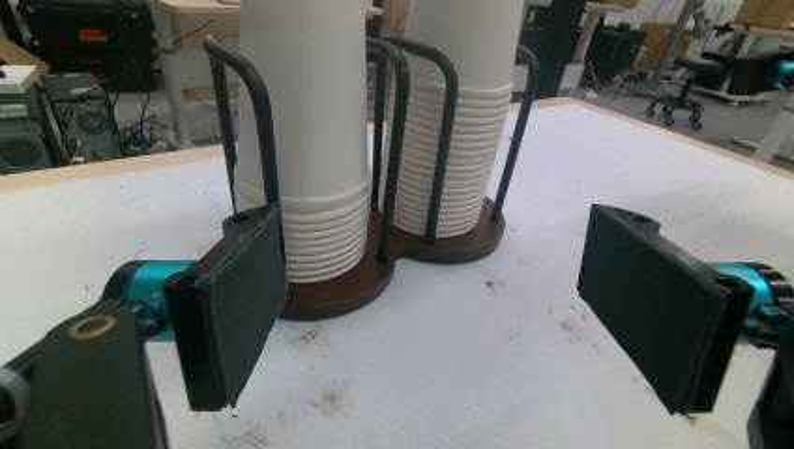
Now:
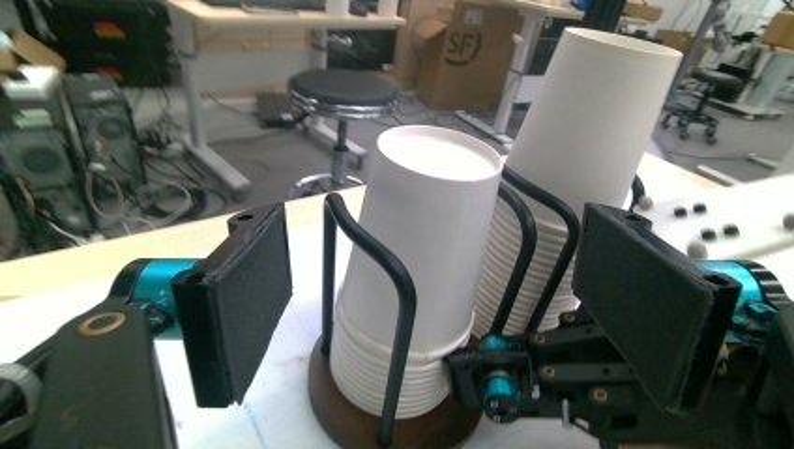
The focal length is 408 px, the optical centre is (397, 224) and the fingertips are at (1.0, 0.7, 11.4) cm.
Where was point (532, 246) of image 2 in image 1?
[406, 93]
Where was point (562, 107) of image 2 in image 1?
out of view
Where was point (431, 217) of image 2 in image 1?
[287, 38]
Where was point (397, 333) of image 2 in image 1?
[261, 161]
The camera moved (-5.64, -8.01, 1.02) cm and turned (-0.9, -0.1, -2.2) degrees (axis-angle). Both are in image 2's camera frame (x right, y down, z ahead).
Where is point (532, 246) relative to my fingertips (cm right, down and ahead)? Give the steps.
Same point in image 1: (406, 93)
Lens distortion: small
Corrected for the turn = (406, 93) rotated by (0.9, 0.1, 2.2) degrees = (412, 86)
Shift in y = 86 - 246 = -160 px
Pixels from centre = 86 - 224 = -138 px
Depth = (focal length × move down - pixels from centre × move ahead) / shift = (408 × (-8.01) - (-138) × 1.02) / (-160) = (-3268.08 - (-140.76)) / (-160) = -3127.32 / (-160) = 19.5 cm
Right of the camera = (x - centre x) × depth / focal length = (532 - 397) × 19.5 / 408 = 6.5 cm
Down from the camera = (y - centre y) × depth / focal length = (246 - 224) × 19.5 / 408 = 1.1 cm
Offset = (right, down, depth) - fingertips = (6.5, 1.1, 19.5) - (1.0, 0.7, 11.4) = (5.5, 0.4, 8.1) cm
Between the fingers? no
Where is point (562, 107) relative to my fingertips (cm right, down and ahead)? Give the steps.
Same point in image 1: out of view, so can't triangulate
Depth ≈ 19.5 cm
Right of the camera = (x - centre x) × depth / focal length = (562 - 397) × 19.5 / 408 = 7.9 cm
Down from the camera = (y - centre y) × depth / focal length = (107 - 224) × 19.5 / 408 = -5.6 cm
Offset = (right, down, depth) - fingertips = (7.9, -5.6, 19.5) - (1.0, 0.7, 11.4) = (6.9, -6.3, 8.1) cm
Between the fingers? no
